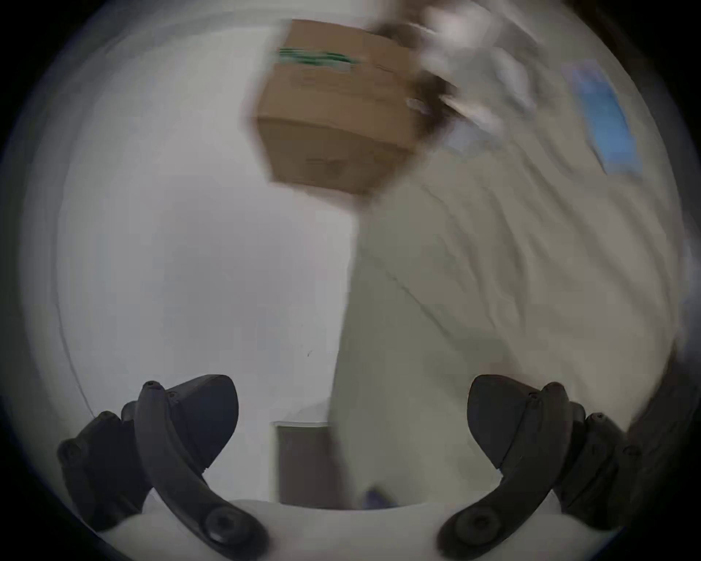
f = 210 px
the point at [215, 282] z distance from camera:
96.8 centimetres
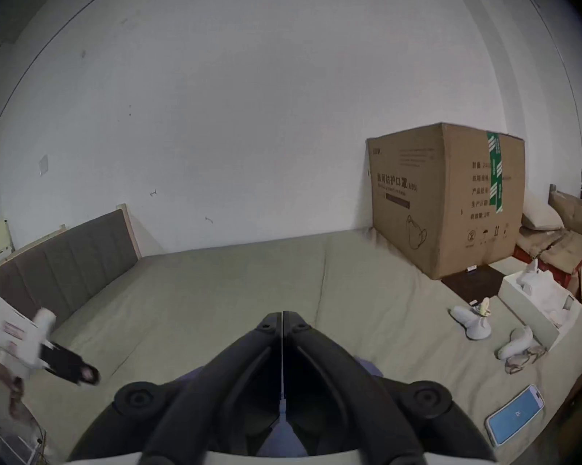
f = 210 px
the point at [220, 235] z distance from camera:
115.2 centimetres
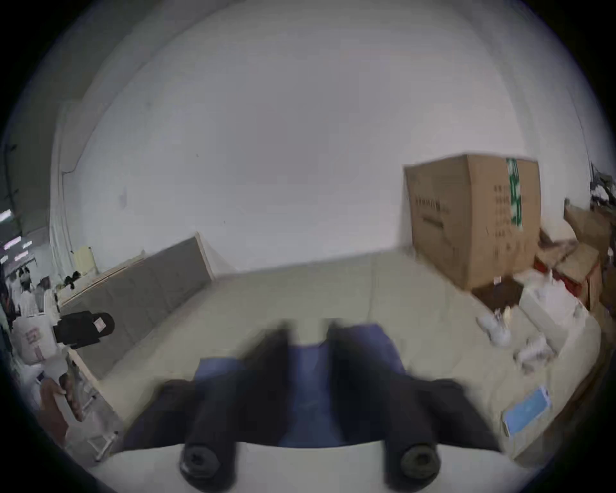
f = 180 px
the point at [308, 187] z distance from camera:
108.3 centimetres
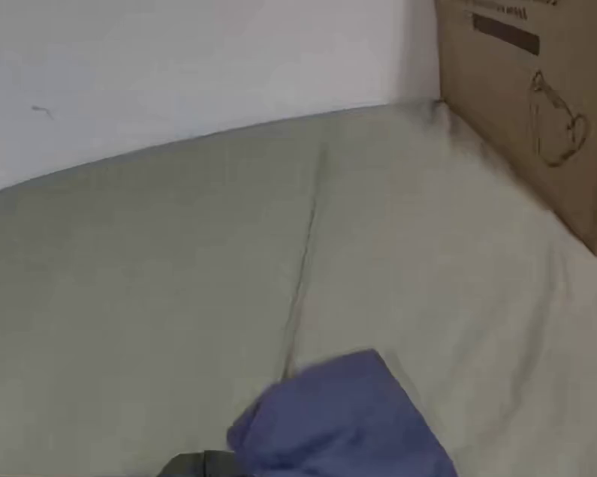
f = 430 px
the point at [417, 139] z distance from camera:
78.5 centimetres
